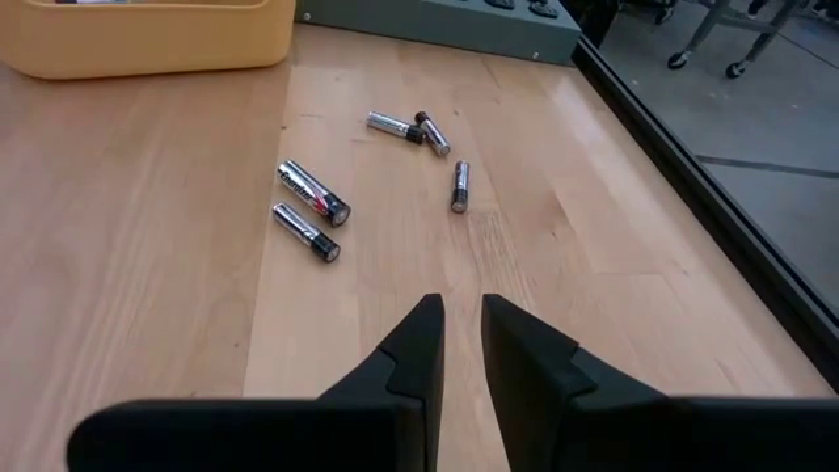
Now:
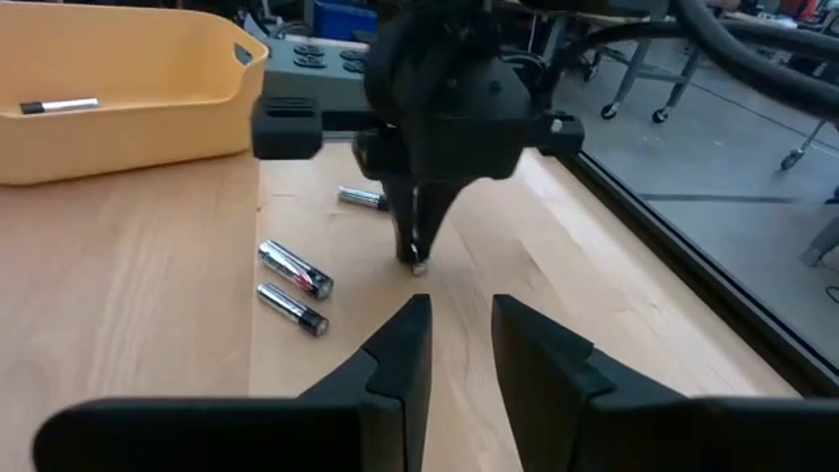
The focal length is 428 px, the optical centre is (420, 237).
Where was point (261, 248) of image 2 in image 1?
[281, 167]
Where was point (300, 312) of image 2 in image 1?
[313, 236]
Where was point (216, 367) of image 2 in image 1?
[226, 280]
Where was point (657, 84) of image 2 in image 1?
[739, 33]
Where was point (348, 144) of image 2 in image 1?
[385, 70]
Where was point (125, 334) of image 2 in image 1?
[142, 238]
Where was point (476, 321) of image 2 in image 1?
[492, 266]
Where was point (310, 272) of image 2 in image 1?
[327, 196]
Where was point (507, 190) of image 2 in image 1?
[545, 130]
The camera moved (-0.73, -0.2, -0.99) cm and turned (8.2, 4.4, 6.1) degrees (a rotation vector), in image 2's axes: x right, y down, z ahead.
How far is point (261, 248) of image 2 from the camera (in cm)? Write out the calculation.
Same point in image 1: (281, 167)
Lens distortion: small
Corrected for the turn = (281, 167) rotated by (-8.2, -4.4, -6.1) degrees = (242, 245)
Parallax in x = 242 - 261 = -19 px
Pixels from centre = 242 - 420 = -178 px
Depth = (focal length × move right - pixels from centre × move ahead) / parallax = (428 × (-0.73) - (-178) × (-0.99)) / (-19) = (-312.44 - 176.22) / (-19) = -488.66 / (-19) = 25.7 cm
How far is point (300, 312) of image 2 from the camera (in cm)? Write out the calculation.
Same point in image 1: (313, 236)
Lens distortion: small
Corrected for the turn = (313, 236) rotated by (-8.2, -4.4, -6.1) degrees = (280, 312)
Parallax in x = 280 - 300 = -20 px
Pixels from centre = 280 - 420 = -140 px
Depth = (focal length × move right - pixels from centre × move ahead) / parallax = (428 × (-0.73) - (-140) × (-0.99)) / (-20) = (-312.44 - 138.6) / (-20) = -451.04 / (-20) = 22.6 cm
